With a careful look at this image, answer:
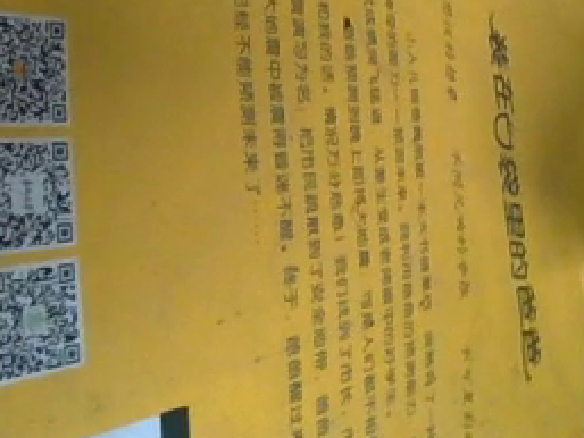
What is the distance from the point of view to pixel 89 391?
0.114 metres

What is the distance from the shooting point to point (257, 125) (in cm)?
13.8

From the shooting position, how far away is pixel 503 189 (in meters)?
0.207

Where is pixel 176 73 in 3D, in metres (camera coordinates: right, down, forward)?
(-0.016, -0.020, 0.124)

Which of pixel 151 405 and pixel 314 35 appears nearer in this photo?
pixel 151 405

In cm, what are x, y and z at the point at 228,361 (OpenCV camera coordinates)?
(-0.9, 2.1, 13.4)

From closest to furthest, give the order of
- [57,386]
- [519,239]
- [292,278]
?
[57,386] < [292,278] < [519,239]

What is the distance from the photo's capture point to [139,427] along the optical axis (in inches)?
4.75

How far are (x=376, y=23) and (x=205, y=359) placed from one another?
7.1cm

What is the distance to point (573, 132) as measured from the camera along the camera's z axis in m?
0.241

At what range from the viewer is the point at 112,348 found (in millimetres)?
117

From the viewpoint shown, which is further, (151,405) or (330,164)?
(330,164)

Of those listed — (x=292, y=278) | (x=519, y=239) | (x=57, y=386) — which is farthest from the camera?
(x=519, y=239)

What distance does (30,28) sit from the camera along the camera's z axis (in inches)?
4.13

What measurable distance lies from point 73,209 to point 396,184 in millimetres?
76

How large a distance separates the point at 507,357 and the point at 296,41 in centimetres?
10.1

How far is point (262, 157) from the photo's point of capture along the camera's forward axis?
13.9 cm

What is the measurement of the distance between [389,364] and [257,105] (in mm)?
59

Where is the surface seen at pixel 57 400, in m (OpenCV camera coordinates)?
(-0.028, 0.022, 0.110)

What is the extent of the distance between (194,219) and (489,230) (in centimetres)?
9.4

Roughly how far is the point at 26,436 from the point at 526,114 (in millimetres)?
149

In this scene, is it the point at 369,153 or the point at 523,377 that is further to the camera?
the point at 523,377

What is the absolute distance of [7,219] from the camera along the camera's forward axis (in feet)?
0.340
